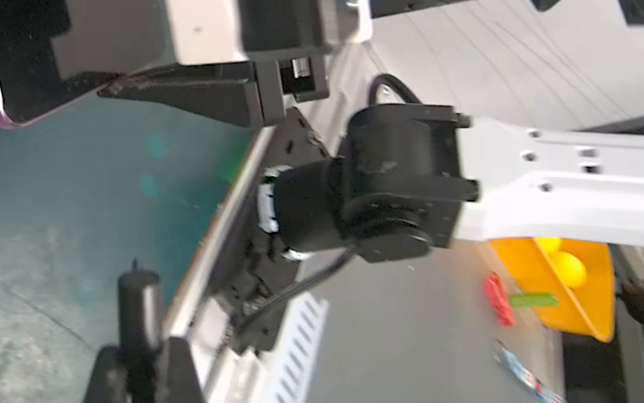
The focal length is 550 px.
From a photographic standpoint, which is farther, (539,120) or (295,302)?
(539,120)

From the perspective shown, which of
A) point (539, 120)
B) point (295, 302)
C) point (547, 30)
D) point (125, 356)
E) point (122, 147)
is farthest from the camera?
point (539, 120)

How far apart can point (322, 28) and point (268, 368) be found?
13.05 inches

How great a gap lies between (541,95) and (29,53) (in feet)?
2.077

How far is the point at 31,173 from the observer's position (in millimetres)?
294

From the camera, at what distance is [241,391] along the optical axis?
1.357 feet

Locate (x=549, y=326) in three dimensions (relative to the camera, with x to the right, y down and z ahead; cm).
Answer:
(27.5, 13.8, 92.5)

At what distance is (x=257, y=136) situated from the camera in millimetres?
485

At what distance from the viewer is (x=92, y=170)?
33.2 centimetres

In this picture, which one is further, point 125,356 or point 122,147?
point 122,147

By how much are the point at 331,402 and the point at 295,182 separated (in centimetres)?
16.2

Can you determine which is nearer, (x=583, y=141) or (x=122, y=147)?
(x=122, y=147)

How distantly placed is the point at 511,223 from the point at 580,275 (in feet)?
1.884

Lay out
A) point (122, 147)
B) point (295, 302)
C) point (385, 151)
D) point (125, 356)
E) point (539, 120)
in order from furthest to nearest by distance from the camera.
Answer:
1. point (539, 120)
2. point (295, 302)
3. point (385, 151)
4. point (122, 147)
5. point (125, 356)

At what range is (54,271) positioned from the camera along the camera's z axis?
11.82 inches

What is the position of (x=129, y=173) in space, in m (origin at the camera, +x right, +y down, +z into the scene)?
(-0.126, -0.015, 0.359)

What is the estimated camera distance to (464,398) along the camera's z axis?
0.687 m

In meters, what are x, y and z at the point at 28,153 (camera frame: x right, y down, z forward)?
(-0.167, -0.021, 0.294)

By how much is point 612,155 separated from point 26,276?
362mm

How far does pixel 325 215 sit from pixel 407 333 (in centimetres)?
22.3

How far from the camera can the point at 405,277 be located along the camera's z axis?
0.646 m

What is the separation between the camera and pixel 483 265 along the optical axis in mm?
822

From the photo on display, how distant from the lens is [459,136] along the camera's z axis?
422 millimetres
